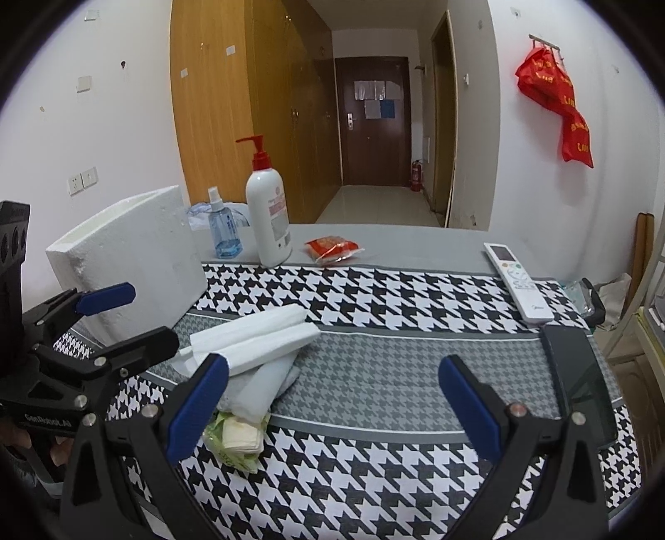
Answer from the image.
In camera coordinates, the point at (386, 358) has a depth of 233 mm.
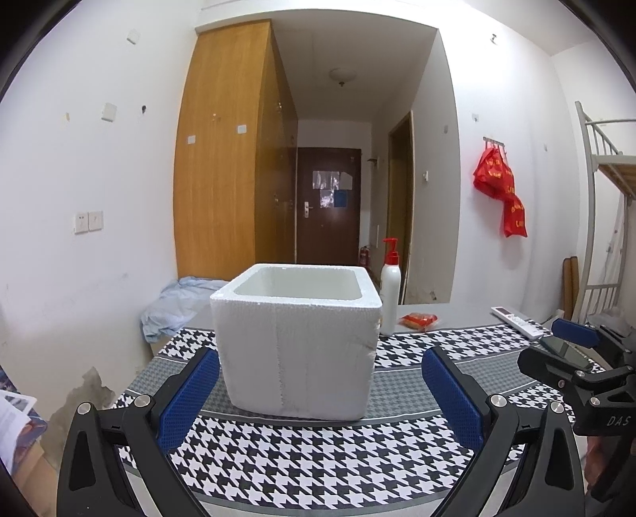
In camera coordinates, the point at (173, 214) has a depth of 1388 mm.
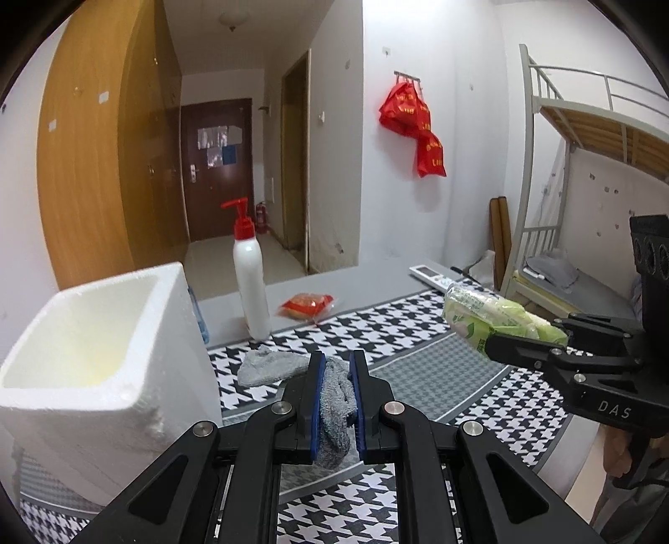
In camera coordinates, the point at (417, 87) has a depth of 1147 mm.
